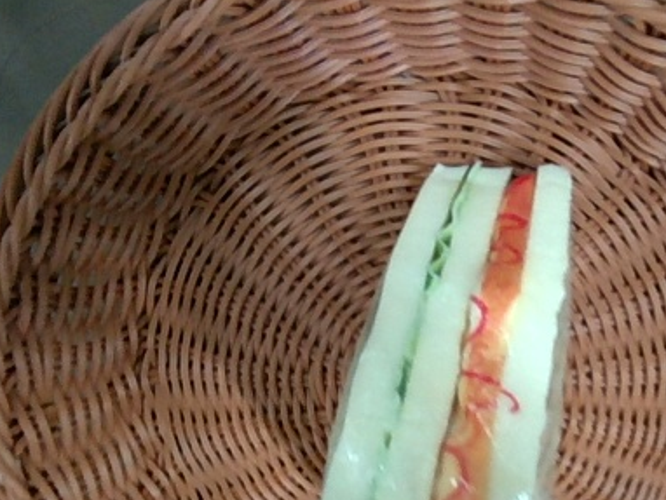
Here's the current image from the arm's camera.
- nearer of the sandwich at 448,417 and the spot at pixel 25,283: The sandwich at 448,417.
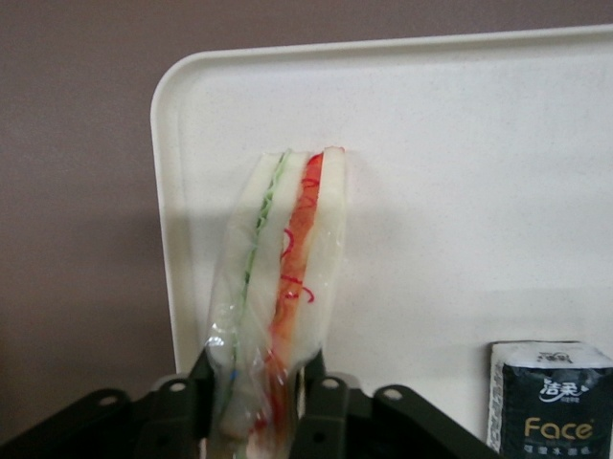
- nearer of the sandwich at 278,287 and the spot at pixel 223,55: The sandwich at 278,287.
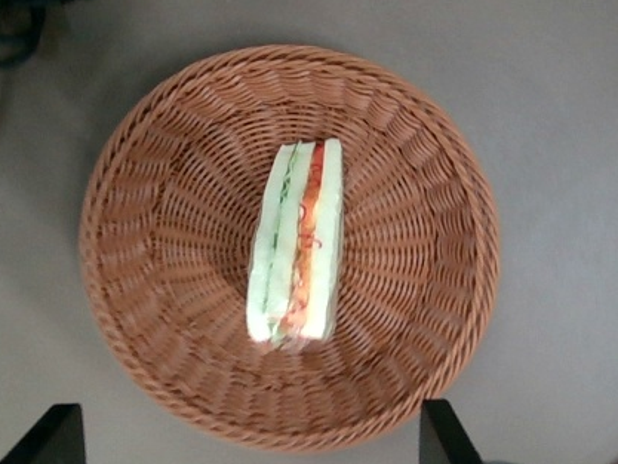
- nearer of the round reddish-brown wicker basket at 166,347 and the sandwich at 294,243: The sandwich.
